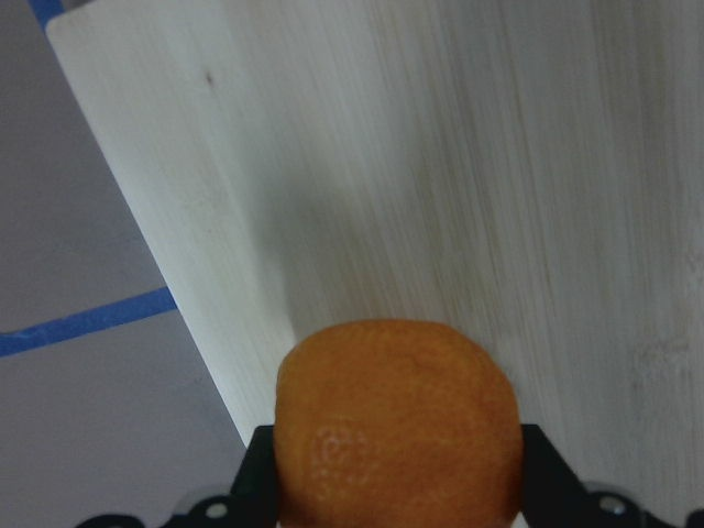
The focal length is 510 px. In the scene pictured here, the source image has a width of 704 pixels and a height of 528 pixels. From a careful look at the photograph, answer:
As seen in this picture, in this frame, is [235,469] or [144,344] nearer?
[144,344]

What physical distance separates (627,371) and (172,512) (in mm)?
206

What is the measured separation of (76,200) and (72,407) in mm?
95

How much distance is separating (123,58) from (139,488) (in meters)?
0.186

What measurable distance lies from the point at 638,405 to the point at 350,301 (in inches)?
4.08

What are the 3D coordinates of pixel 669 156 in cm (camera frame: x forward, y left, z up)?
(13.9, -8.6, 3.0)

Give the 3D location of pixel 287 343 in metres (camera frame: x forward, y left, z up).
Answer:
(0.181, 0.024, -0.028)

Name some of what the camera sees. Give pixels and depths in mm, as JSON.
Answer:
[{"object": "orange", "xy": [396, 418], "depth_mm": 124}]

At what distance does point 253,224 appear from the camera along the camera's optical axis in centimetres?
16.3

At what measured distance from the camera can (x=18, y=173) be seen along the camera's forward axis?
174mm

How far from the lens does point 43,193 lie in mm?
176

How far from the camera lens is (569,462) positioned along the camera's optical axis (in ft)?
0.609

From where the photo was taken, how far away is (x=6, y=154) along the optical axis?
6.76 inches

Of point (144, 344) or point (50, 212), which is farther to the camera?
point (144, 344)

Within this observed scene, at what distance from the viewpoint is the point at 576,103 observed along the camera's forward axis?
138 millimetres

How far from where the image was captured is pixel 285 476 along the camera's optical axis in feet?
0.417

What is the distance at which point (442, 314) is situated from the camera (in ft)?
0.550

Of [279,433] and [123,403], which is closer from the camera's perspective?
[279,433]
